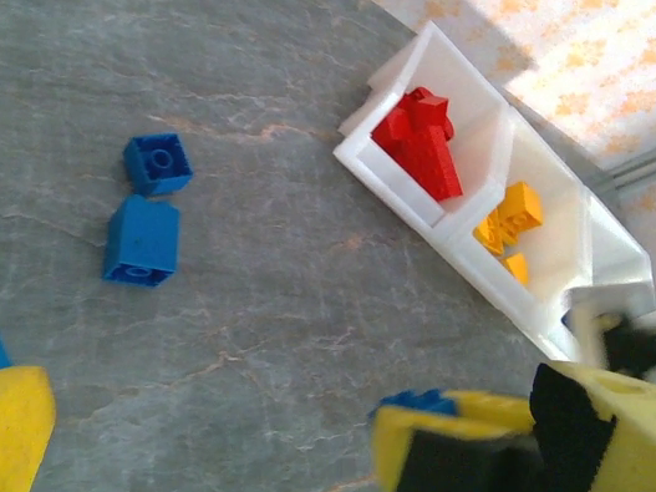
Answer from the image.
The blue brick at pixel 143,228 on the left side of the tool?
=> Yes.
How far does the arm still need to advance before the fingertips are even with the blue brick at pixel 143,228 (centimetres)? Just the number.
=> 16.3
